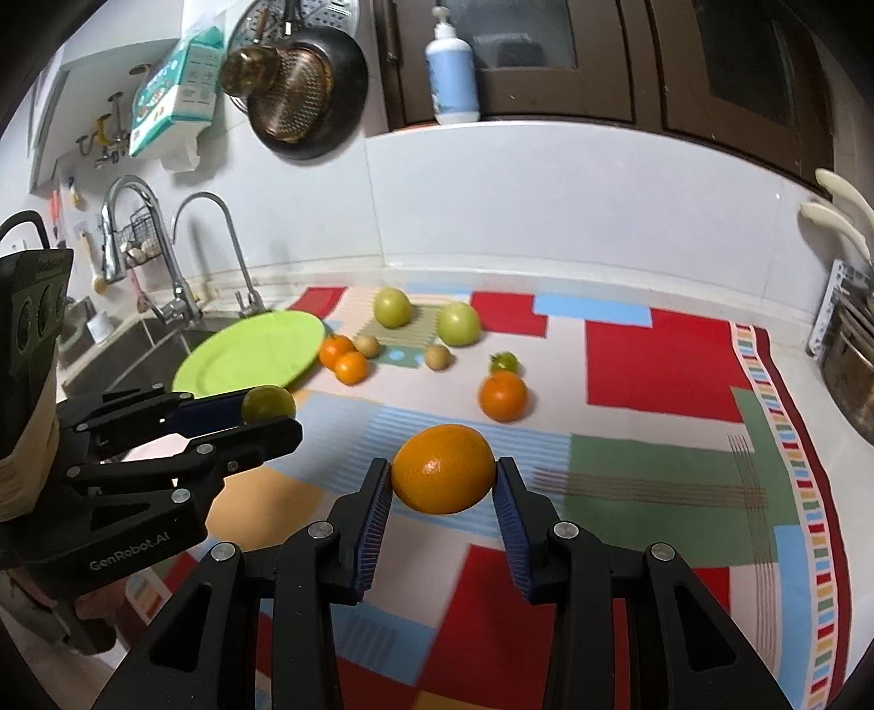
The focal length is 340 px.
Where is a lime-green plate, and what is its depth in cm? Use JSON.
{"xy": [271, 348], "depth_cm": 40.5}
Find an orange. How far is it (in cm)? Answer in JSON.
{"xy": [444, 469], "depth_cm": 10.4}
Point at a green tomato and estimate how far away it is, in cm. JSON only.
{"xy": [505, 361], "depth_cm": 30.5}
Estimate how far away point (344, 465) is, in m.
0.254
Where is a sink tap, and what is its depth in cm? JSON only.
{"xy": [256, 306], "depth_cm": 50.6}
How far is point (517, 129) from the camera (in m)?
0.318
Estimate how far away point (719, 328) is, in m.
0.326
